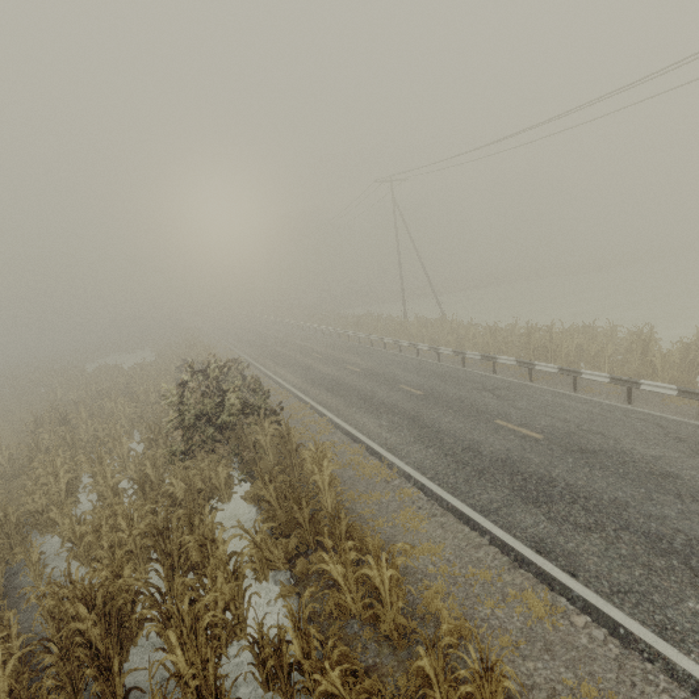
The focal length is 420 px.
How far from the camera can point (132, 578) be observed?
6.61 meters

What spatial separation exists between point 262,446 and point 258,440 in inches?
11.0

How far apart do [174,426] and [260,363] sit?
16433 millimetres

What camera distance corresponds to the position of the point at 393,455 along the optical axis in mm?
12103

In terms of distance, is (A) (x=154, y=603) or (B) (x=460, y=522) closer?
(A) (x=154, y=603)

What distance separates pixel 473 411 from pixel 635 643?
869cm

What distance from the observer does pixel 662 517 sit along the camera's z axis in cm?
762

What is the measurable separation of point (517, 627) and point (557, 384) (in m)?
11.8

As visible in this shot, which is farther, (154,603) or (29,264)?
(29,264)

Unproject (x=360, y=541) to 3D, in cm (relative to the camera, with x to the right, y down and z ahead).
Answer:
(22, 383, 825)

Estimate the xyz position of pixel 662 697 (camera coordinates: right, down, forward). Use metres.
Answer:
(3.79, 4.21, 4.93)

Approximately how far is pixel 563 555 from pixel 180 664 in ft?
20.5

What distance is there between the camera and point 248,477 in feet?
40.8

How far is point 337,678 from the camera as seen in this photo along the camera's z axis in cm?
521

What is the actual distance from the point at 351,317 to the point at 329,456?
29.8 m

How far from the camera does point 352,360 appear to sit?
979 inches

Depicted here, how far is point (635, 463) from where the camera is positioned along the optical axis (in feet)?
31.1

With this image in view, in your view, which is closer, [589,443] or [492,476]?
[492,476]

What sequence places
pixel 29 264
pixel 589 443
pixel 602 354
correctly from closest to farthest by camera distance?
pixel 589 443, pixel 602 354, pixel 29 264

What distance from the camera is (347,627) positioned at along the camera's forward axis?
675 centimetres

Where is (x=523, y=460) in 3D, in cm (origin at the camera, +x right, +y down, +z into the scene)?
(437, 280, 1042)

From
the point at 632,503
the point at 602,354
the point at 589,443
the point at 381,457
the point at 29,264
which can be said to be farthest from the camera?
the point at 29,264

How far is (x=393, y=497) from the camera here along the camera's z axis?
1022 centimetres
